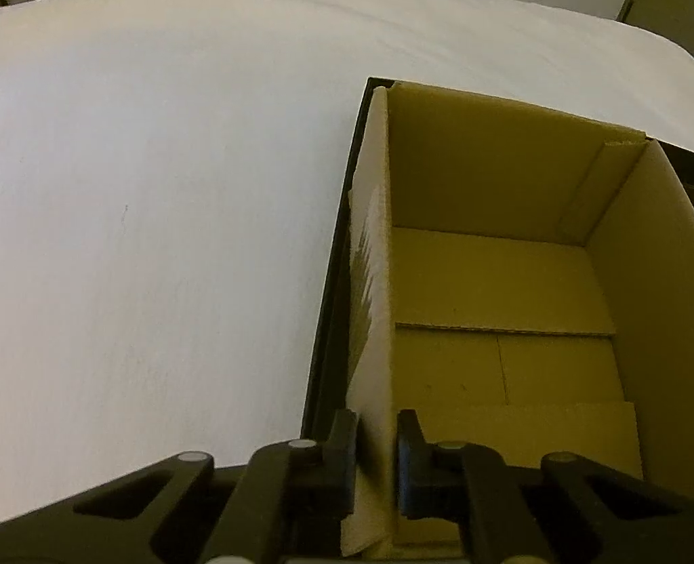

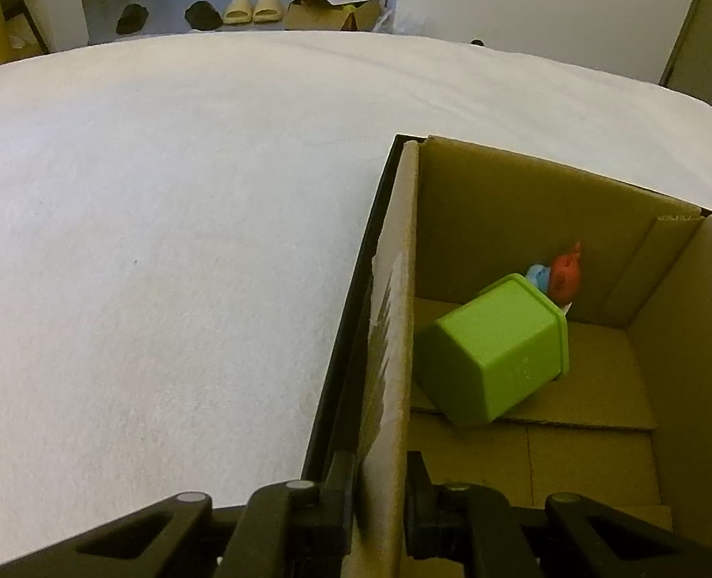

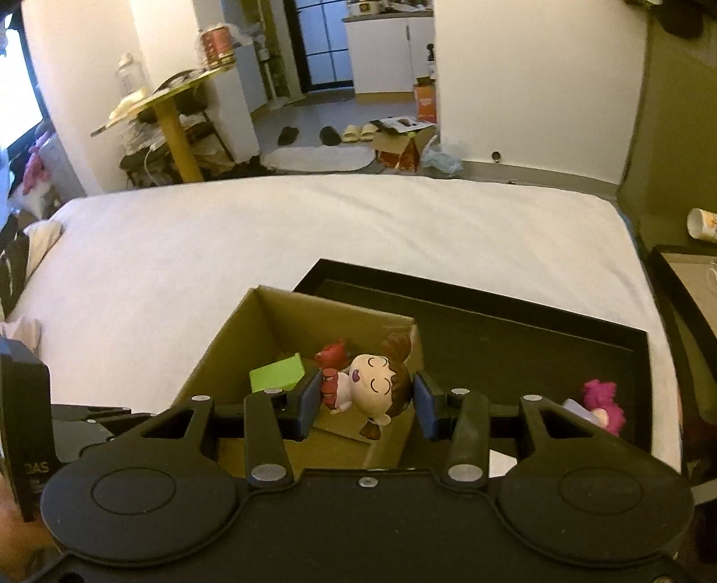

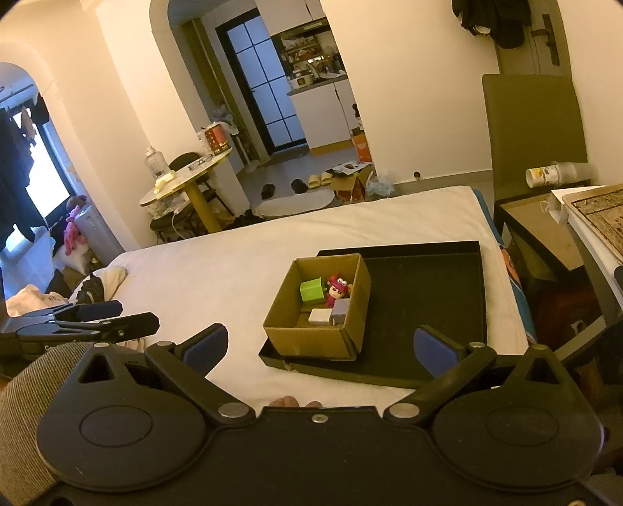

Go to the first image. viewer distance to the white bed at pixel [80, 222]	29cm
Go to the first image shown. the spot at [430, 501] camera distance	9cm
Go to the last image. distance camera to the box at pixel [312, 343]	48cm
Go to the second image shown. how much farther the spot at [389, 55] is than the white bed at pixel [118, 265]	20cm
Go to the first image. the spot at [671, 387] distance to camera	20cm
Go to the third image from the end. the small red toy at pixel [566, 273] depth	21cm
